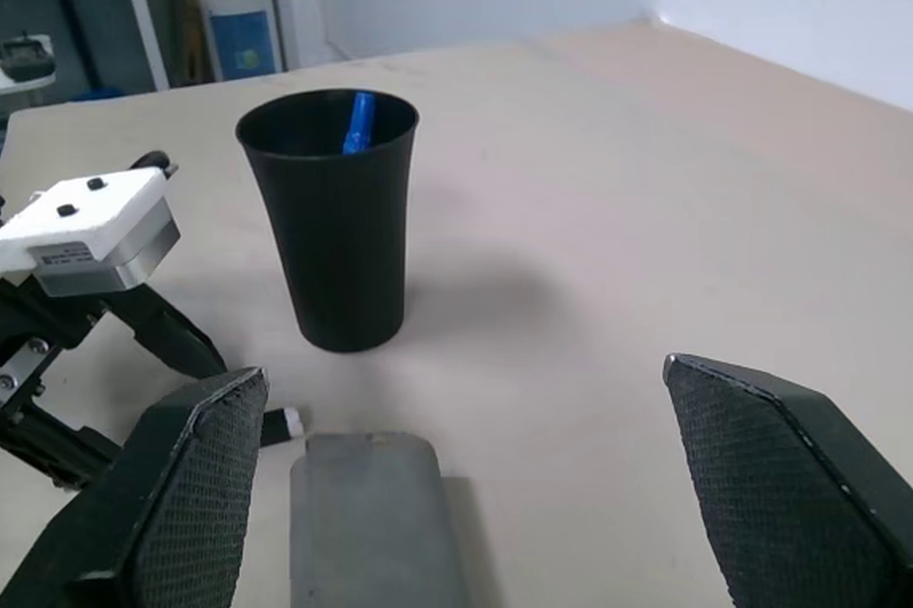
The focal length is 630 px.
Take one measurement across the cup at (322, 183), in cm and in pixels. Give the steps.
True size ≈ 12.8 cm
Endpoints: (311, 344), (330, 89)
Size in the image = sqrt((330 - 311)^2 + (344 - 89)^2) = 256 px
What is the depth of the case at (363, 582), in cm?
20.3
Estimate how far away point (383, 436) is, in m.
0.24
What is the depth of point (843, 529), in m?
0.06
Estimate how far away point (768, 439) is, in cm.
7.5
